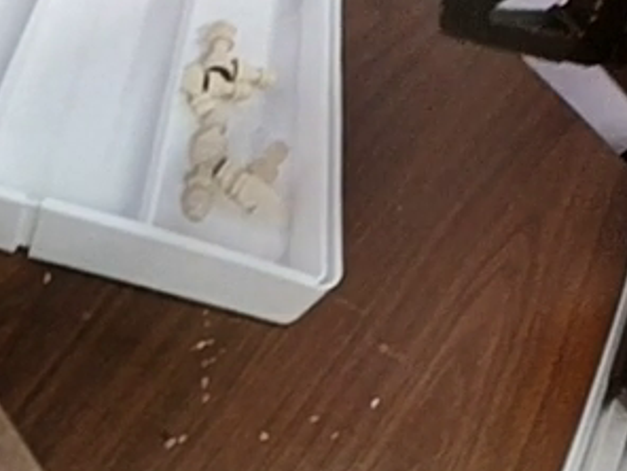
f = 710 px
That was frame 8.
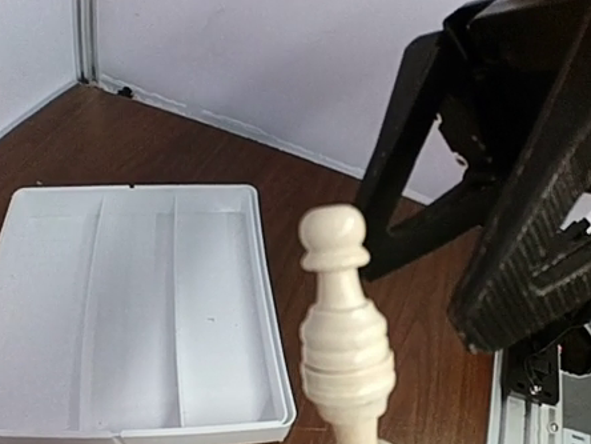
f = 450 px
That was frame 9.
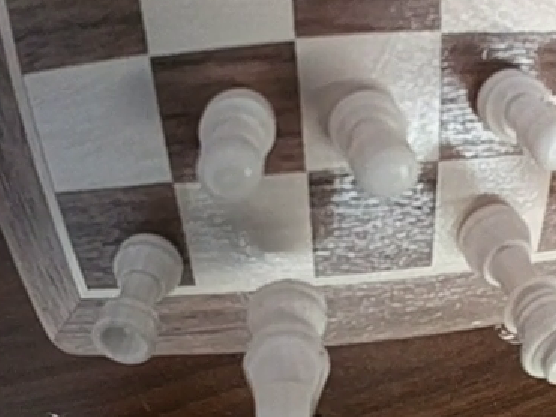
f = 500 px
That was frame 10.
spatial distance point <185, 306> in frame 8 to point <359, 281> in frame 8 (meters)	0.102
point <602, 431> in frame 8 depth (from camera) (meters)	0.416
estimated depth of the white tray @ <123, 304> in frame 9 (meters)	0.405
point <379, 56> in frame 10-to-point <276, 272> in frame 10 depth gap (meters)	0.027
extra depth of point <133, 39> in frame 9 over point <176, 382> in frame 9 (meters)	0.309
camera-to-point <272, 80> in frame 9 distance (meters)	0.629
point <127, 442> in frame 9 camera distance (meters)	0.295
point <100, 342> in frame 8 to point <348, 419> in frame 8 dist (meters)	0.123
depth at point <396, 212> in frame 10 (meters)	0.118
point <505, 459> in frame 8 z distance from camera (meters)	0.367
